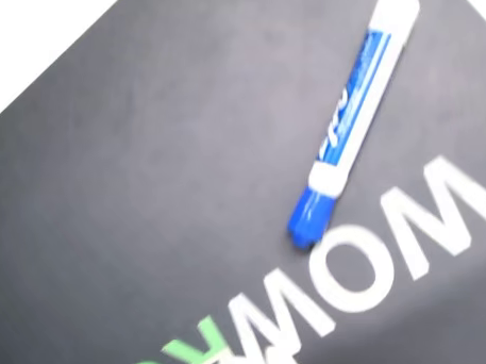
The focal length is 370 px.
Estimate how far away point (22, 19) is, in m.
0.228
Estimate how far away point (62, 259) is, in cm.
22.2
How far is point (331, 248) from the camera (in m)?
0.183
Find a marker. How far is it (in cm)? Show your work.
Pixel: (351, 121)
Endpoints: (335, 112), (369, 126)
Apparent span = sqrt((369 - 335)^2 + (126 - 112)^2) = 37 px
Real span: about 1.6 cm
Depth = focal length * real span / apparent span = 370 * 1.6 / 37 = 16.0 cm
